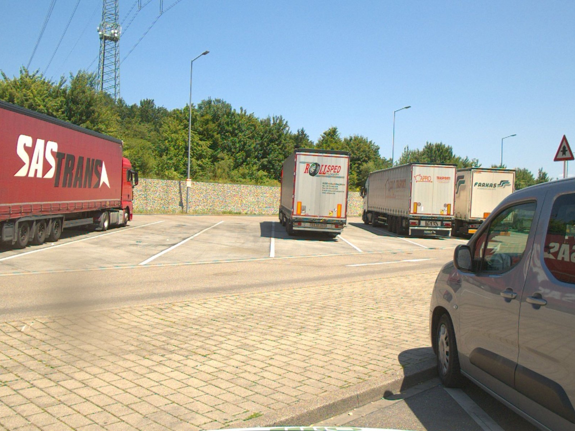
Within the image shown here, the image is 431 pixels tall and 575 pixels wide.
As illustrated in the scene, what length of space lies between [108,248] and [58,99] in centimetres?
2908

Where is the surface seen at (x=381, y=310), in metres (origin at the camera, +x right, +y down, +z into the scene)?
(1.33, 1.29, 8.23)

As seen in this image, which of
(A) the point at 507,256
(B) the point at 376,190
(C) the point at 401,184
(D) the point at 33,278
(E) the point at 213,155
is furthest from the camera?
(E) the point at 213,155

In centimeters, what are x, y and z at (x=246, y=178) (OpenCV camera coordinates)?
(-404, -349, 5690)

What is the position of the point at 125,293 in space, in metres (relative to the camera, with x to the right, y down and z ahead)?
(-2.82, 1.29, 10.09)

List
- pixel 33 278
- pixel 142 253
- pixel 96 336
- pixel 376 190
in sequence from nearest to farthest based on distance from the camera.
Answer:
pixel 96 336, pixel 33 278, pixel 142 253, pixel 376 190

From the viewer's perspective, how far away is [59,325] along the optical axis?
6.62m

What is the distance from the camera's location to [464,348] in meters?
4.95

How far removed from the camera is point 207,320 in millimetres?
7184

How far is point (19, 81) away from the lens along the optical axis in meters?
43.5

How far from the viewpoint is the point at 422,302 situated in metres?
9.21

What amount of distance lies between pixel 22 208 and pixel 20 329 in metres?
11.9

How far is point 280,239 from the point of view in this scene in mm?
26420

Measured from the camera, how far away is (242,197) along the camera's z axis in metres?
53.2

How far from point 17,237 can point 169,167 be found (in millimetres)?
34142

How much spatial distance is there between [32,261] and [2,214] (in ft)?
5.83

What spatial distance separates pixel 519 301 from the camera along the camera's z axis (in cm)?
387

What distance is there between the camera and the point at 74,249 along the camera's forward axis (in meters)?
18.4

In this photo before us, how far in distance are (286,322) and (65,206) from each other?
15.7 meters

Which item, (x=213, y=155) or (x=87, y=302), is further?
(x=213, y=155)

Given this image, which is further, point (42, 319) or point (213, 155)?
point (213, 155)

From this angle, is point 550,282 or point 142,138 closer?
point 550,282

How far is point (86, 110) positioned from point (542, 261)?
45490 millimetres
